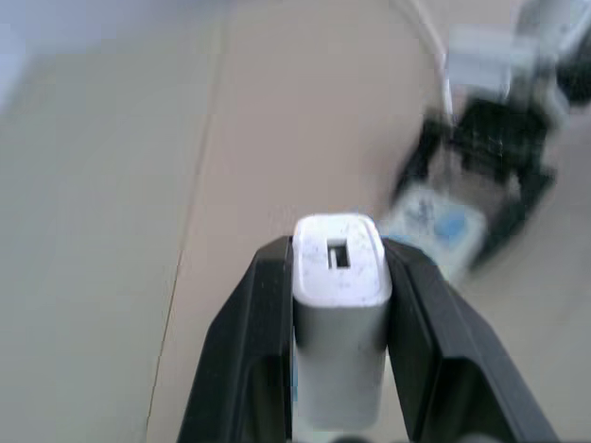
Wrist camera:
> Compared with the white charger at (338, 315), is the spot at (203, 127) farther from the camera?
Yes.
> Would you say the spot at (390, 352) is behind the spot at (134, 350), depth-wise, from the camera's view?
No.
> Let me know the depth of the spot at (346, 409). No need to be exact. Write numbers in words.
Ten centimetres.
> Please estimate how far the spot at (203, 199) lies from the white charger at (338, 315). No need to be exact. Write numbers in words.
Thirty-one centimetres.
> Camera-to-spot at (477, 262) range? No need to be exact. Write numbers in words.
Twenty-three centimetres.
> distance from camera to the spot at (130, 349)? No need to be exact. Write numbers in words.
Twenty-nine centimetres.
> Looking at this photo, what's the depth of the spot at (203, 199)? No need to be exact. Write numbers in words.
Thirty-seven centimetres.
> What's the 3D distance the spot at (130, 349) to the spot at (390, 352)? No need to be exact. Write numbers in words.
Twenty-six centimetres.
